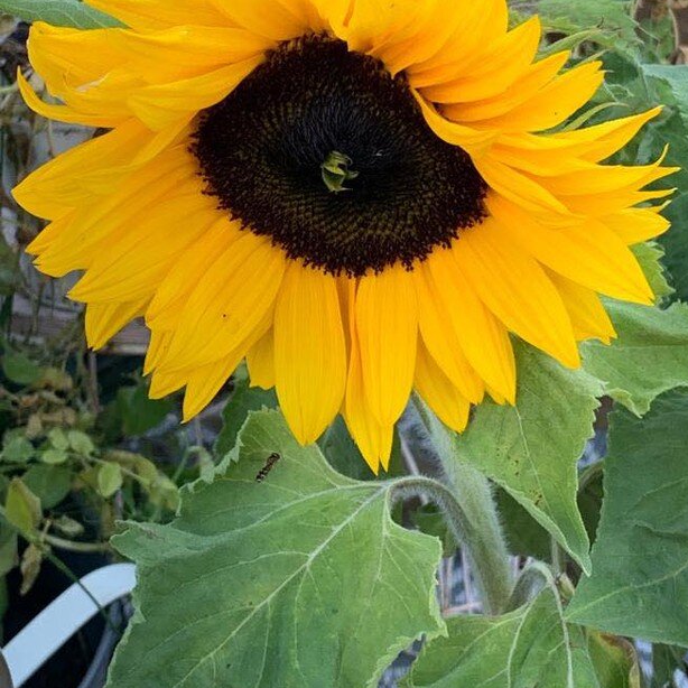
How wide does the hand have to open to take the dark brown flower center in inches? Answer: 3.5 inches
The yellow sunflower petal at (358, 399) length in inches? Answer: 2.3 inches
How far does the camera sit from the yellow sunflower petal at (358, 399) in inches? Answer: 22.0 inches
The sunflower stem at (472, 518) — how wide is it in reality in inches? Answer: 0.7 inches
